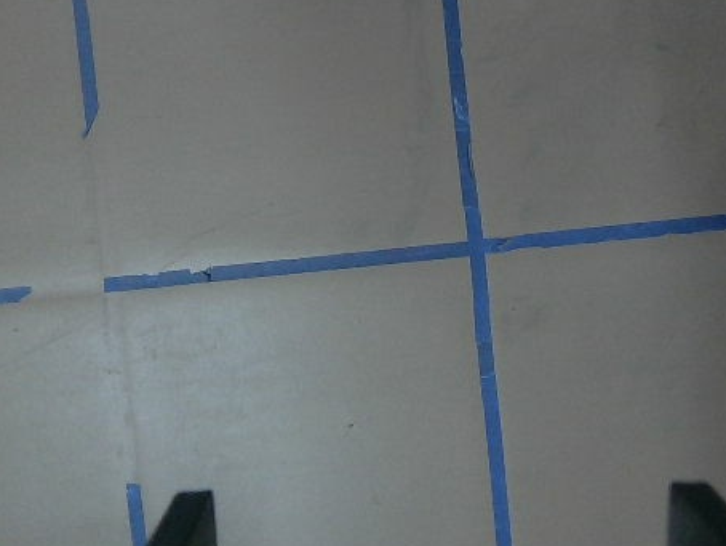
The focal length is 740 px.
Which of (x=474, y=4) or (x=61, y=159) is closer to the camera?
(x=474, y=4)

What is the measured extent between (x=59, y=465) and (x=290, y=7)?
1.140 feet

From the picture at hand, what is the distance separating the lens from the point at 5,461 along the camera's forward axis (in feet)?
1.730

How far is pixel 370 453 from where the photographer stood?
50.4 centimetres

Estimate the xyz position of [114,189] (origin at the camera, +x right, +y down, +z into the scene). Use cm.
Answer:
(-16.7, -5.6, 50.1)

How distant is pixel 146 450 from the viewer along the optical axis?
20.37 inches

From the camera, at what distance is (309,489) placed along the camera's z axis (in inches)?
20.09

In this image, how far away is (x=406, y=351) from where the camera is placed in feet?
1.624

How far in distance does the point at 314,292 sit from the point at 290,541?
171 mm

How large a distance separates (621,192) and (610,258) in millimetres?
43

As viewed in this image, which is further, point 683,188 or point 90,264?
point 90,264

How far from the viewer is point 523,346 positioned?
1.600 feet

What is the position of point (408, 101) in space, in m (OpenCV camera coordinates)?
(0.030, -0.111, 0.478)

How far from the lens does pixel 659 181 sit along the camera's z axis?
46.9cm

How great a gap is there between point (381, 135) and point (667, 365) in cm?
23.8

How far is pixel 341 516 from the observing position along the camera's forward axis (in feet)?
1.673

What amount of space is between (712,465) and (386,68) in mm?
334

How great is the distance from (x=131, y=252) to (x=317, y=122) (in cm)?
15.2

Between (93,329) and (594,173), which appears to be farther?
(93,329)

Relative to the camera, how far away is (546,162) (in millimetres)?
475

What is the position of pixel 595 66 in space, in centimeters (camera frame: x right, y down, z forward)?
(14.9, -13.2, 46.6)
